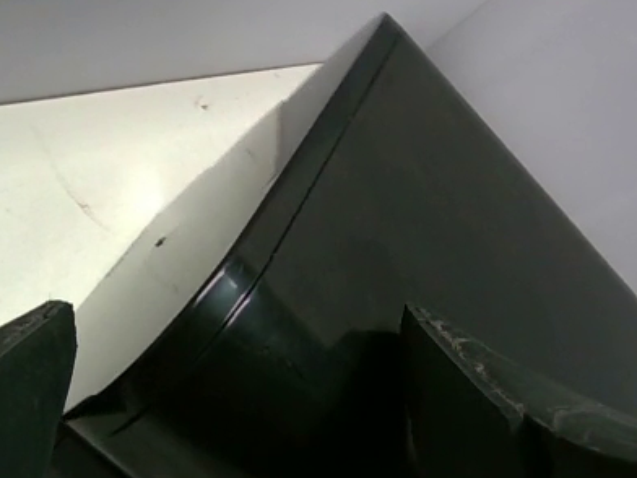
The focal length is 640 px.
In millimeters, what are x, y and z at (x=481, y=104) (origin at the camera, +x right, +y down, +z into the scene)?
(178, -147, 721)

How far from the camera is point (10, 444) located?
106mm

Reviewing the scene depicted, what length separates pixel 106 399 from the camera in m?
0.125

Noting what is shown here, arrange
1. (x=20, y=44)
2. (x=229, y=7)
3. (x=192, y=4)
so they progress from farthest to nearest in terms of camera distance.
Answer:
(x=229, y=7) → (x=192, y=4) → (x=20, y=44)

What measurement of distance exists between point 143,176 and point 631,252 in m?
0.529

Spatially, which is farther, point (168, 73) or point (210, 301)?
point (168, 73)

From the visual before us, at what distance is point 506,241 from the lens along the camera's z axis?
0.721 ft

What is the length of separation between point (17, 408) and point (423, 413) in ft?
0.252

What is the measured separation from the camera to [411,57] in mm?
229

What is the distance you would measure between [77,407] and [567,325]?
0.164 metres

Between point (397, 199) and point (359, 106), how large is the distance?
3.1cm

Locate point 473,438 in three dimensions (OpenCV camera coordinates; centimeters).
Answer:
(2.3, 3.0, 9.8)

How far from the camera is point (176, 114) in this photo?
1.324ft

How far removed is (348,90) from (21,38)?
17.7 cm

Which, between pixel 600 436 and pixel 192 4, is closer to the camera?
pixel 600 436

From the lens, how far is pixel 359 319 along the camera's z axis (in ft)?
0.511

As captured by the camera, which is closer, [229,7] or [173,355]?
[173,355]

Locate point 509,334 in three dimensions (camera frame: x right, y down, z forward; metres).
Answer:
(0.057, 0.029, 0.197)

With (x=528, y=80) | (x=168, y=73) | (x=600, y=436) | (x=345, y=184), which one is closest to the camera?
(x=600, y=436)

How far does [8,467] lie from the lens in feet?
0.345

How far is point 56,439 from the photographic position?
0.431ft

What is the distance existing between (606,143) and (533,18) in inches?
5.74

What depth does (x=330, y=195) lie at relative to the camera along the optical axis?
16.8 cm
